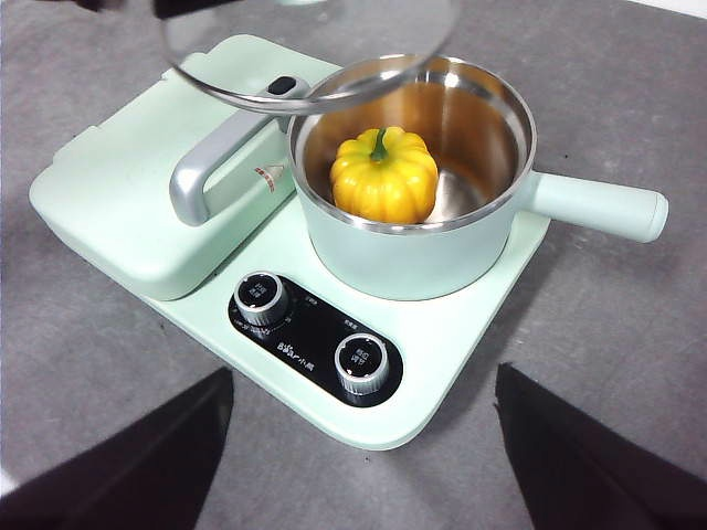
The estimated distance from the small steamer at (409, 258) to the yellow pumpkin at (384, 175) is 2.9 inches.
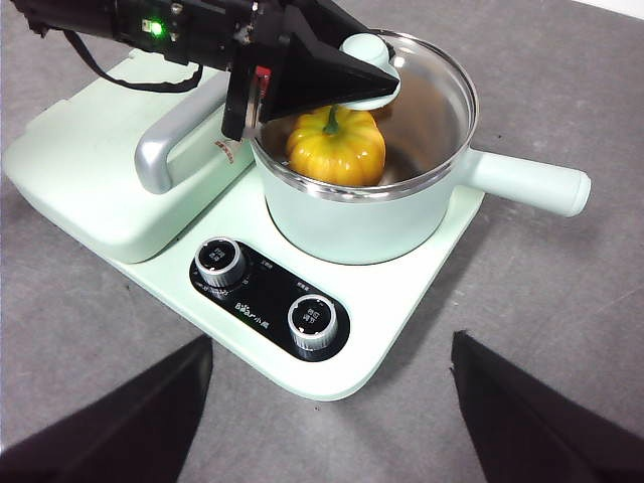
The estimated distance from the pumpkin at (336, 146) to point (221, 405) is 8.5 inches.
